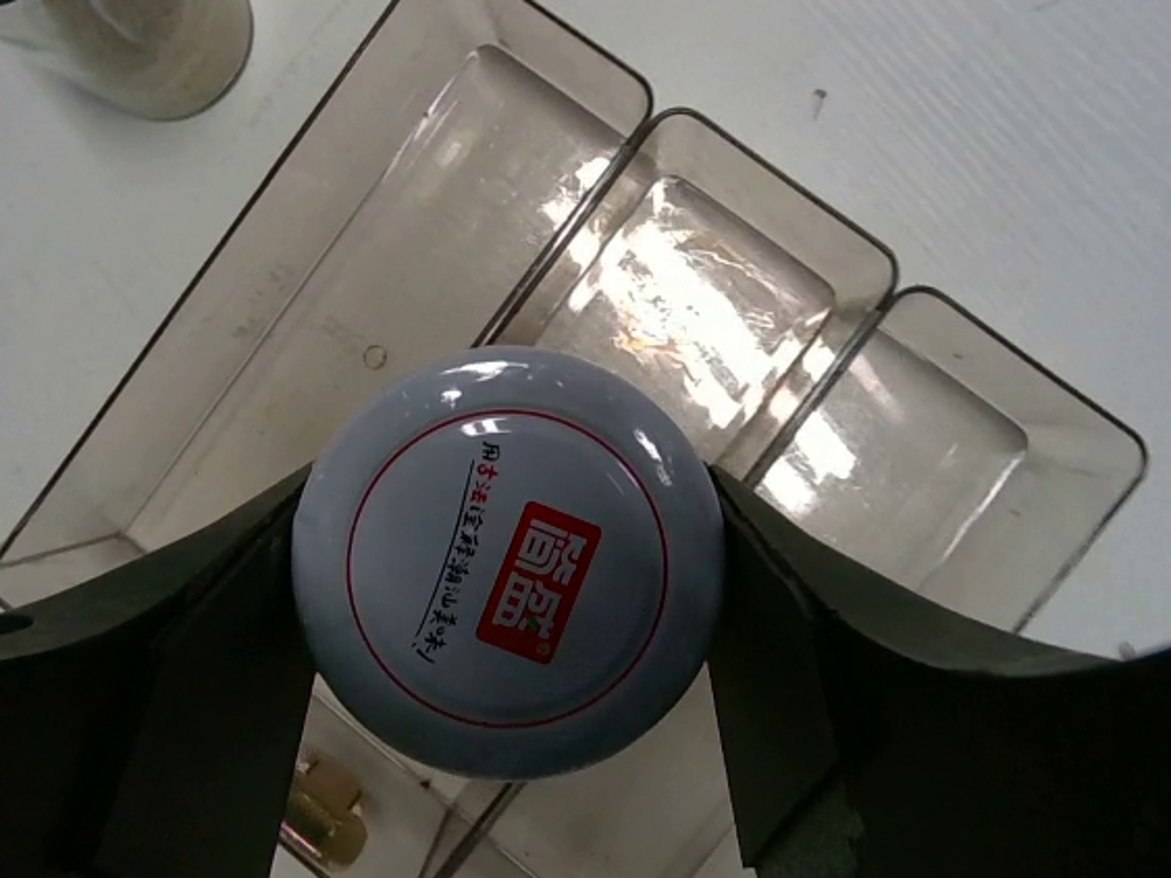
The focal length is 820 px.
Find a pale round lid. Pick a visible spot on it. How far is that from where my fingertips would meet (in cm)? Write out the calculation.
Where the fingertips would meet: pixel (519, 482), depth ≈ 14.9 cm
Pale round lid: pixel (508, 533), depth ≈ 10.9 cm
Ahead = object depth - fingertip depth = 10.9 - 14.9 = -4.0 cm
Right of the fingertips ≈ 0.0 cm
Down from the fingertips ≈ 0.3 cm
Distance = √(ahead² + right² + down²) = √((-4.0)² + 0.0² + 0.3²) = 4.0 cm
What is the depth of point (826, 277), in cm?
26.8
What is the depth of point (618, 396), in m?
0.113
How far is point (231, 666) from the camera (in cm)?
9.5
